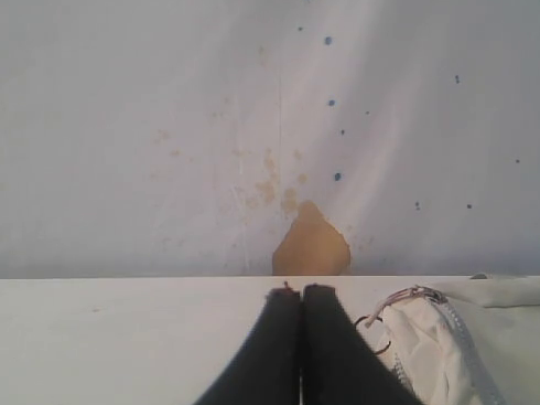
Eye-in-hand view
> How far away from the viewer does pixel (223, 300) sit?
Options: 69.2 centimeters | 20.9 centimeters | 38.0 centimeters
69.2 centimeters
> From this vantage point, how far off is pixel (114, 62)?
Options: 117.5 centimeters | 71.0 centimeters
71.0 centimeters
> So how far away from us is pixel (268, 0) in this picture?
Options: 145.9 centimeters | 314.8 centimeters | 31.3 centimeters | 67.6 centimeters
67.6 centimeters
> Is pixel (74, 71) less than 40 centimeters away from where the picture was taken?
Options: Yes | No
No
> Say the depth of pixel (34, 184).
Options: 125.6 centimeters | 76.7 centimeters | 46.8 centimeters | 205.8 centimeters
76.7 centimeters
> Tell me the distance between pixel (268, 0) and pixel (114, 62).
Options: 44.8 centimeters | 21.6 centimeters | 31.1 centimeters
21.6 centimeters
